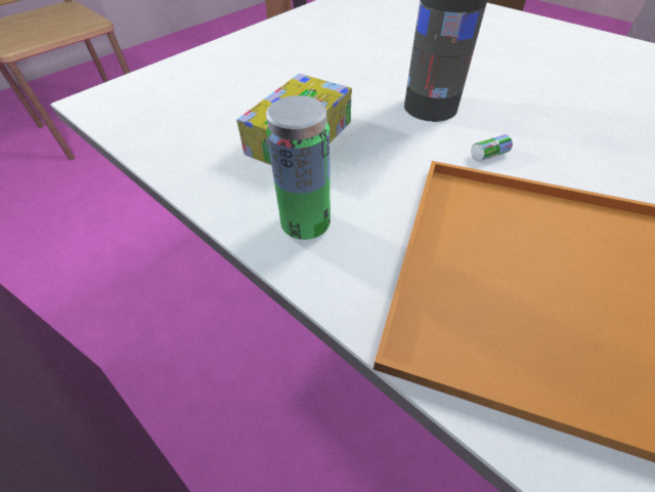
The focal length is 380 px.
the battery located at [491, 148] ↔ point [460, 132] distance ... 77 mm.
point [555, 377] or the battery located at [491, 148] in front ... Point [555, 377].
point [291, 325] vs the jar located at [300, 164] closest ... The jar located at [300, 164].
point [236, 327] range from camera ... 1153 mm.
